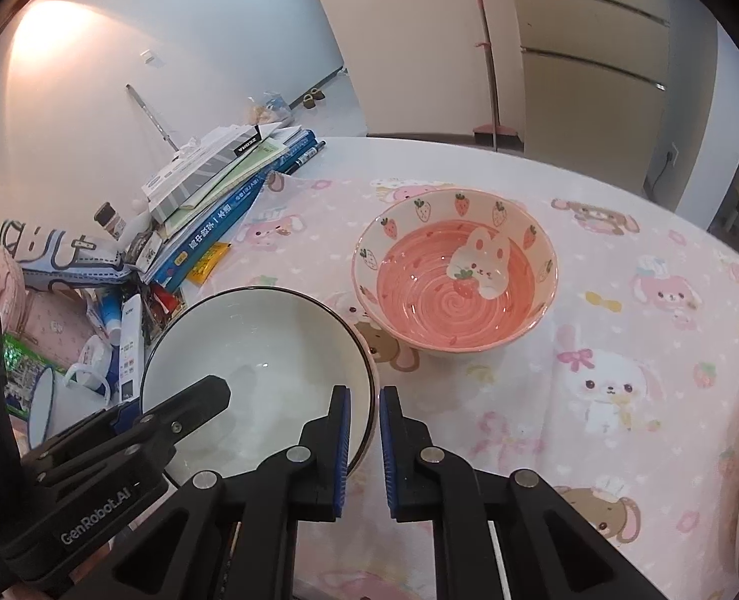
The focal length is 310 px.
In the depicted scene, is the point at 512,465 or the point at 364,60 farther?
the point at 364,60

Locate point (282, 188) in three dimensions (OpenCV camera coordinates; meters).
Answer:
(-0.111, -0.145, 0.367)

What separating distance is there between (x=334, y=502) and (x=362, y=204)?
28.9 centimetres

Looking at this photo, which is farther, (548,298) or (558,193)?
(558,193)

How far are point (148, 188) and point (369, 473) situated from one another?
477mm

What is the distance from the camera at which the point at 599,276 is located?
200 mm

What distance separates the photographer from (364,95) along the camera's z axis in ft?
4.835

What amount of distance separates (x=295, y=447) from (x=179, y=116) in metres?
2.452

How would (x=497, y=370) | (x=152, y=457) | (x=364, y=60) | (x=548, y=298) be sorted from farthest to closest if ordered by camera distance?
(x=364, y=60) → (x=497, y=370) → (x=548, y=298) → (x=152, y=457)

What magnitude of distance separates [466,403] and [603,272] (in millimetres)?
161

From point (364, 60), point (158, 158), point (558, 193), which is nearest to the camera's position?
point (558, 193)

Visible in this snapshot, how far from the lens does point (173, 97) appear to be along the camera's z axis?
1.492m

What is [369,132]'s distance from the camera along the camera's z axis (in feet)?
5.676

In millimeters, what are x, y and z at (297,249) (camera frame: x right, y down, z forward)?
(-71, -51, 296)

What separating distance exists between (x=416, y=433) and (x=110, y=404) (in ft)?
1.161

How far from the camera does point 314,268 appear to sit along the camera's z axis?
27.7 cm

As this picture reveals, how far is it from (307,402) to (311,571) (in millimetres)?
125

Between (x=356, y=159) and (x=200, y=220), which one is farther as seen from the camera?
(x=356, y=159)

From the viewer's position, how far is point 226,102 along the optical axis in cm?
190.0

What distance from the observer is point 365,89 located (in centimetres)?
143.7

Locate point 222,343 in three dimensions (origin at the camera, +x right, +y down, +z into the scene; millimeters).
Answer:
(-80, 23, 153)

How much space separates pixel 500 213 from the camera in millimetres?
191

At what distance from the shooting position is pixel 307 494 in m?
0.064
